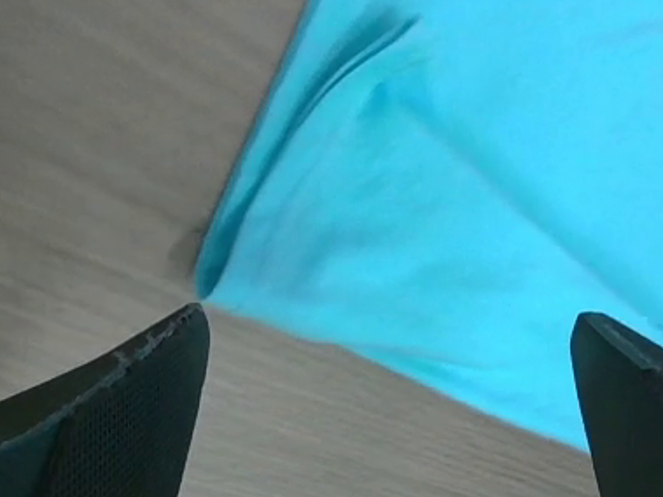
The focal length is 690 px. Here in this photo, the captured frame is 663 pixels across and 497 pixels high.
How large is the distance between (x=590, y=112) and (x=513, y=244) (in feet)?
0.251

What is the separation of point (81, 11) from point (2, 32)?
0.024m

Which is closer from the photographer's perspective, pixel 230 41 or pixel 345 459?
pixel 230 41

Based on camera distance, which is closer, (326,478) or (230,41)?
(230,41)

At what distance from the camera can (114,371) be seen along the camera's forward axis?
10.8 cm

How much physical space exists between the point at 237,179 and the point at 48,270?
0.069 metres

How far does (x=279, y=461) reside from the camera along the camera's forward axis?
11.14 inches

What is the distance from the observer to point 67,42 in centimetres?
22.6

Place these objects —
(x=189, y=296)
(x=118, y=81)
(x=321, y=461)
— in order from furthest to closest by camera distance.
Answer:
(x=321, y=461) → (x=189, y=296) → (x=118, y=81)

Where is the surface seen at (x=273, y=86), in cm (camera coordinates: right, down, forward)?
(-2.1, -5.9, 25.4)

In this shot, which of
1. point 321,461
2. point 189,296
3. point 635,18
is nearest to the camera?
point 189,296

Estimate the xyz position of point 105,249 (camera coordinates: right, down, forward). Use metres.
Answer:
(-0.075, 0.000, 0.242)

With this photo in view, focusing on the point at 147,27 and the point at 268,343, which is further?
the point at 268,343

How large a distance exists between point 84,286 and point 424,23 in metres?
0.161

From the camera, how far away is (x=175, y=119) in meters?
0.243

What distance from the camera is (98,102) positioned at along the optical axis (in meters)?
0.233

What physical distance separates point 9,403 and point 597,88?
0.974ft

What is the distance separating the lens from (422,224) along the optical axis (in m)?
0.283

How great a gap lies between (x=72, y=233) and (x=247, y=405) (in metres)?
0.092

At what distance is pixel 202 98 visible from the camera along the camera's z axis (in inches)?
9.67

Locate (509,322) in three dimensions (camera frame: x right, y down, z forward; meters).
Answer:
(0.084, 0.035, 0.317)

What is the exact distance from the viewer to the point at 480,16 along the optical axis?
285 millimetres

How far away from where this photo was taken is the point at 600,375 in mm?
125
